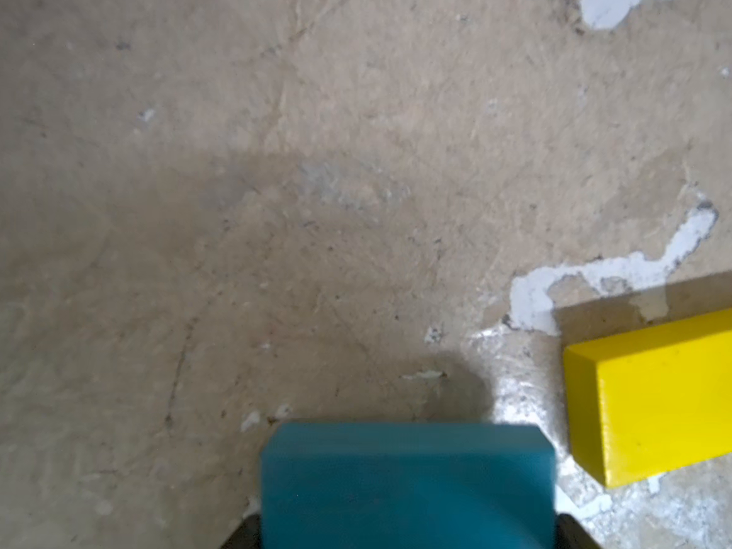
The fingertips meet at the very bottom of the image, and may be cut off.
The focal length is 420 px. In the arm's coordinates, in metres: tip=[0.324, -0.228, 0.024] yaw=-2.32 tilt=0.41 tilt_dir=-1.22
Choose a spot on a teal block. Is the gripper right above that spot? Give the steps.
Teal block: at (400, 507)
Spot straight below the gripper: (415, 540)
Error right in the image ~ -0.004 m
Error up in the image ~ 0.013 m
Image right, in the arm's axes = (cos(yaw), sin(yaw)) = (cos(-2.32), sin(-2.32)) = (-0.681, -0.732)
Image up, in the arm's axes = (-sin(yaw), cos(yaw)) = (0.732, -0.681)
Move = error right * image right + error up * image up = -0.004 * (-0.681, -0.732) + 0.013 * (0.732, -0.681) = (0.012, -0.006) m
New position = tip + move = (0.324, -0.228) + (0.012, -0.006) = (0.336, -0.234) m
Length of the move = sqrt(0.012**2 + (-0.006)**2) = 0.013 m
Lined up (within 0.02 m)? 0.013 < 0.02, so yes
